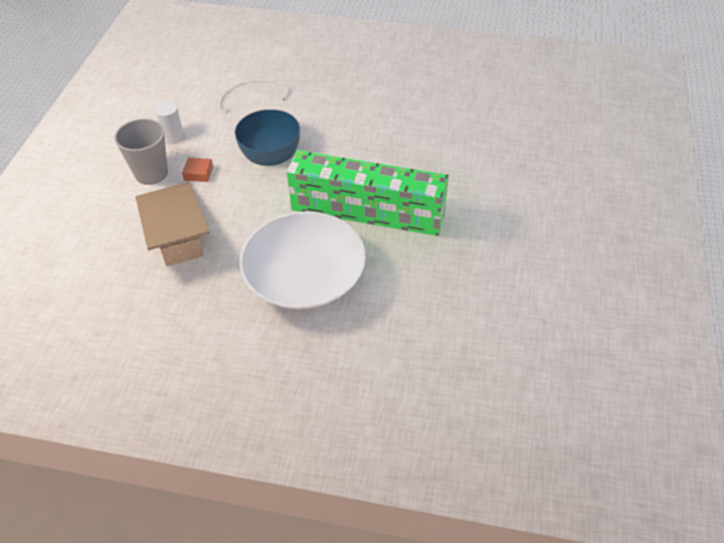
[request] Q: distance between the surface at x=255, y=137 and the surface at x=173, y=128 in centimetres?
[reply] 13.7 cm
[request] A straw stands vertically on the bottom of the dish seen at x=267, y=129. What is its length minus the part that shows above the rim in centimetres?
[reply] 3.2 cm
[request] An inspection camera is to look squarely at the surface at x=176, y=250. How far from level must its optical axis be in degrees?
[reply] 1 degree
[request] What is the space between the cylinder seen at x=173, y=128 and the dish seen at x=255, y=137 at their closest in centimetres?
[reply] 9.8 cm
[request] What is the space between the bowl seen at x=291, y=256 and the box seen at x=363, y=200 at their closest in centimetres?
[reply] 3.2 cm
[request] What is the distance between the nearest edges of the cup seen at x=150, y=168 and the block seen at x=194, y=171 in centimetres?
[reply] 2.8 cm
